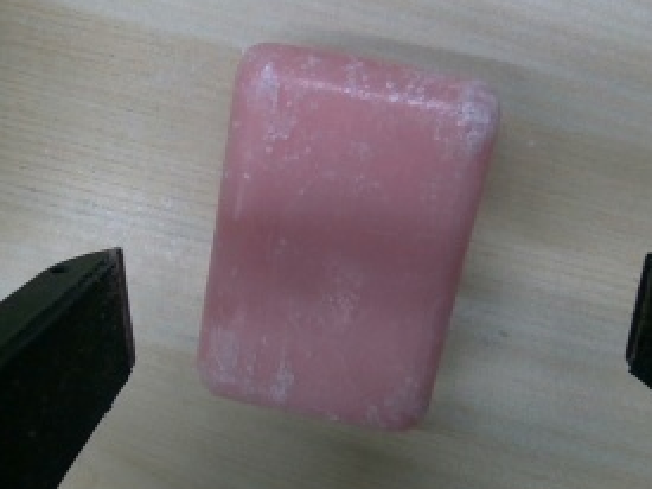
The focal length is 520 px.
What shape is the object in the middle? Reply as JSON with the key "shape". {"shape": "rectangular block with rounded corners"}
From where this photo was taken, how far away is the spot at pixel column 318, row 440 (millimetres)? 146 mm
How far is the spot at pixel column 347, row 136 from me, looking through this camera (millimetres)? 97 mm
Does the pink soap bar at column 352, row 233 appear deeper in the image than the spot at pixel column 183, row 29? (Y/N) N
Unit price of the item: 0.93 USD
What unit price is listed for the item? The listed unit price is 0.93 USD.
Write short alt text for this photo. Pink block between dark gripper fingers
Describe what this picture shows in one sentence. A pink, soap-like block with whitish marks lies on a pale wood-grain surface, with dark gripper fingers at the left and right edges.
